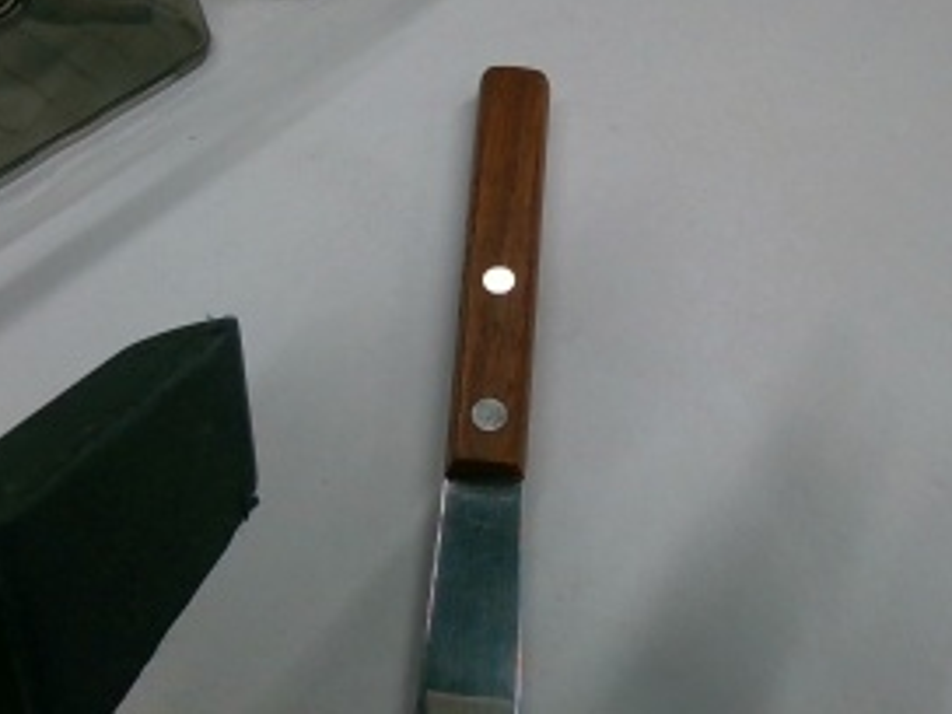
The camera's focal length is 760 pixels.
Operator: Is the breadth of the wooden handle at column 505, row 225 smaller than 1 inch? Yes or no?
Robot: yes
Operator: Now determine: the wooden handle at column 505, row 225 or the knife at column 474, row 642, which is farther from the camera?
Robot: wooden handle
